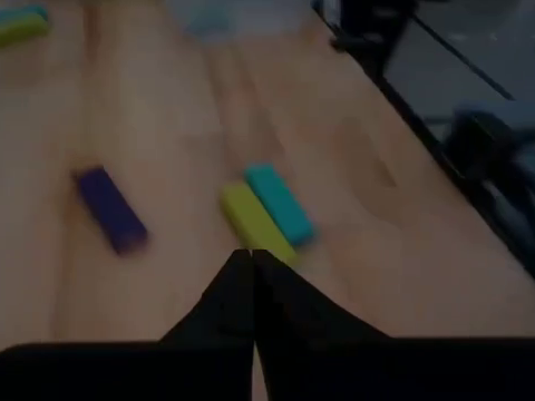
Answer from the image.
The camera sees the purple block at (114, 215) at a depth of 25.4 cm.
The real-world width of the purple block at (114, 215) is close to 2.4 cm.
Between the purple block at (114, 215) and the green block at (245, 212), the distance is 9.4 cm.
